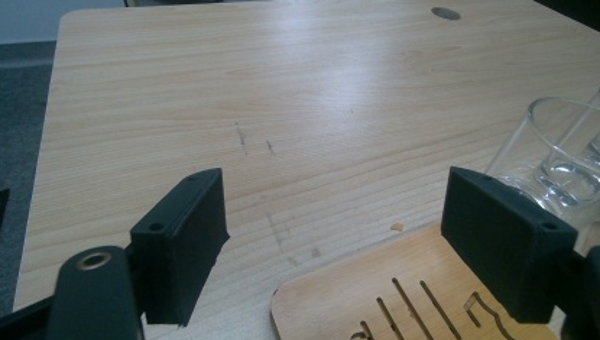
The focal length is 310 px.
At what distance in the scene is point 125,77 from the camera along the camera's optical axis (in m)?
0.310

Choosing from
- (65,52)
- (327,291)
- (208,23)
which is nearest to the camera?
(327,291)

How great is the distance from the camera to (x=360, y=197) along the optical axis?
240mm

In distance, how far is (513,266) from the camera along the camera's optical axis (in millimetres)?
73

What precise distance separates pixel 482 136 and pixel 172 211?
0.314 metres

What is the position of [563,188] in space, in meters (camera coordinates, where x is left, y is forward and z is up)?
(-0.156, 0.183, -0.011)

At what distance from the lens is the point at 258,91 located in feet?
1.038

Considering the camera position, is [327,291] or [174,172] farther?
[174,172]

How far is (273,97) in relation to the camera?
313 mm

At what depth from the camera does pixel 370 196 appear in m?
0.242

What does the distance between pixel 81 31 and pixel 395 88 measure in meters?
0.363

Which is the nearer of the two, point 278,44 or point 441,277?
point 441,277

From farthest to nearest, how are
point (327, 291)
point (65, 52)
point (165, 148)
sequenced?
point (65, 52), point (165, 148), point (327, 291)

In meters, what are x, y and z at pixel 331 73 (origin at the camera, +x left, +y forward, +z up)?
(-0.036, 0.354, 0.109)

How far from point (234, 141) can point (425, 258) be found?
172 mm

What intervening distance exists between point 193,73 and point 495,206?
12.39 inches

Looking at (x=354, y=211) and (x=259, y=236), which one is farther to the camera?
(x=354, y=211)

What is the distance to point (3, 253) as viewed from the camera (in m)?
0.802

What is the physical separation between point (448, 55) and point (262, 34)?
24.7cm

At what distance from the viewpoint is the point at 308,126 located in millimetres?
288

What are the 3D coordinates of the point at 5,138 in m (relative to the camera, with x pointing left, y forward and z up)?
(0.963, 1.027, 0.104)

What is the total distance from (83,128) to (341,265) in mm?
235

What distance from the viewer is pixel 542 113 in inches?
8.05
